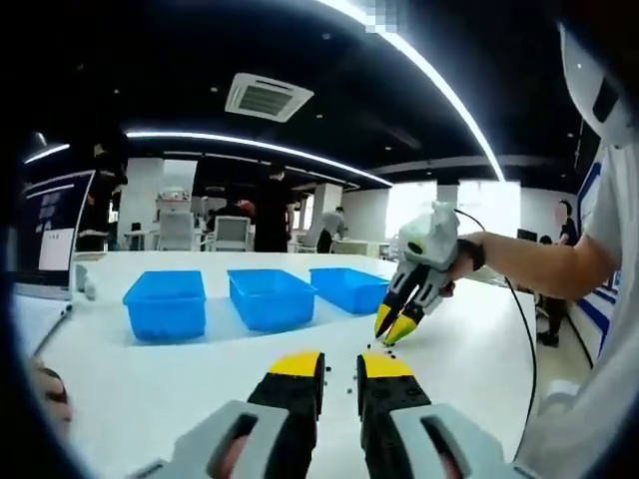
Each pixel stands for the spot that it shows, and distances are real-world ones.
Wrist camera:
How far is point 366,142 away from point 402,121? A rough figure will do. I get 1.0 m.
hey which is further back, point 238,356 or point 155,226 Point 155,226, I'd say.
I'm trying to tell which is farther from the camera, point 402,121 or point 376,245. Point 376,245, by depth.
How far off is point 223,291 from whoever took this picture? A rough figure will do. Roughly 0.4 m.
In this picture, how far from the camera is point 366,142? A rough figure will do. 3.4 m from the camera.
